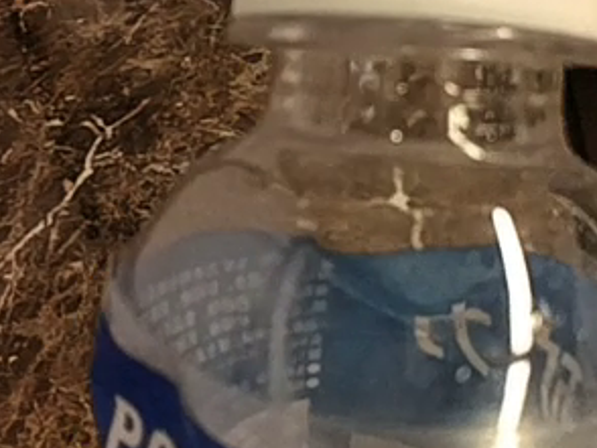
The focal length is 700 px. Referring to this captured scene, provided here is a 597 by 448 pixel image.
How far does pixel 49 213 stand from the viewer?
45.2 centimetres

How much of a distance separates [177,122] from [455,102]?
0.456 m

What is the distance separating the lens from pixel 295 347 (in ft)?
0.208

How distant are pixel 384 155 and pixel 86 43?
57.8 cm

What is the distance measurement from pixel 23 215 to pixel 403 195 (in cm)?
43.0

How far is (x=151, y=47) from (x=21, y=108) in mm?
125

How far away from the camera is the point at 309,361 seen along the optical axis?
0.062 m

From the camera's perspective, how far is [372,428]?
0.058 metres

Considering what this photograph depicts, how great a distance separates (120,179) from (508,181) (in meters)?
0.428

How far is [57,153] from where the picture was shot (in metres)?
0.493

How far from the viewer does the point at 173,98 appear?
528mm

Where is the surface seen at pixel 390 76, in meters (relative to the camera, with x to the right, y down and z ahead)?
(0.009, -0.015, 0.068)

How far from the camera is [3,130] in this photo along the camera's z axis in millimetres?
514

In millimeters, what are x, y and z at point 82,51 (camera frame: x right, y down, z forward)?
(-192, -148, 582)

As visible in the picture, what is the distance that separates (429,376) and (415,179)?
20 millimetres

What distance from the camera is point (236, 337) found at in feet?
0.215

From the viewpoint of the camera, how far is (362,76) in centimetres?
6.9

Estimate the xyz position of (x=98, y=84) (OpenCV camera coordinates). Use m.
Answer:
(-0.165, -0.111, 0.546)
